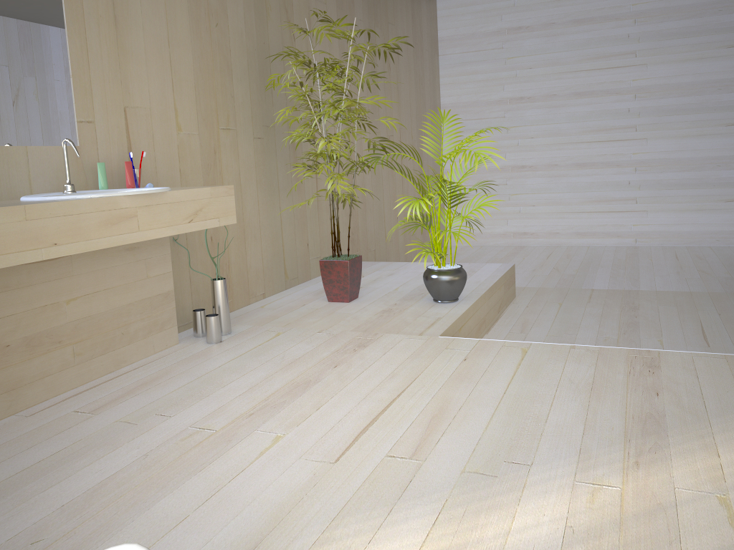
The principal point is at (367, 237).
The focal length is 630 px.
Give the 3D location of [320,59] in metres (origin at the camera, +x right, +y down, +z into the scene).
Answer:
(-0.36, -1.36, 4.85)

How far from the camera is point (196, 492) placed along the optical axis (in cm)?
169

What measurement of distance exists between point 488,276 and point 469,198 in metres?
3.48

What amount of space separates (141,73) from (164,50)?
8.9 inches

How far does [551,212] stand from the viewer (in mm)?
7478

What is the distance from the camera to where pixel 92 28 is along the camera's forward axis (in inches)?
111

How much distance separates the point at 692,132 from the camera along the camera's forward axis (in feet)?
22.3

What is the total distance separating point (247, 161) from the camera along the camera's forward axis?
155 inches

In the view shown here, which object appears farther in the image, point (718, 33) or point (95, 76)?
point (718, 33)

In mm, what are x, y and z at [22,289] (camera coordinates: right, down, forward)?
(-1276, 195, 2351)

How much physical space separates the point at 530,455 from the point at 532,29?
6.43 meters

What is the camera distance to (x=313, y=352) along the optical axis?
288 cm

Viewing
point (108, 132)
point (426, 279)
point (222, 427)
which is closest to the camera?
point (222, 427)

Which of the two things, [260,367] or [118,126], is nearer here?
[260,367]

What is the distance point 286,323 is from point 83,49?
1661mm

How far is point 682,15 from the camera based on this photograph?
22.0 ft

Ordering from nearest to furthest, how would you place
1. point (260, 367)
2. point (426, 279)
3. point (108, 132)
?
point (260, 367)
point (108, 132)
point (426, 279)

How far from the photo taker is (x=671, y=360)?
2.52m

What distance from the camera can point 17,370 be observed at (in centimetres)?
233

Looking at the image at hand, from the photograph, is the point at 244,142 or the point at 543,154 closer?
the point at 244,142

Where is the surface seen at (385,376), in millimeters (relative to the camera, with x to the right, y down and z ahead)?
(75, 552, 2513)

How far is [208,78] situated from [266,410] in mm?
2108

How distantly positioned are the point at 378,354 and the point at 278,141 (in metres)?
1.99
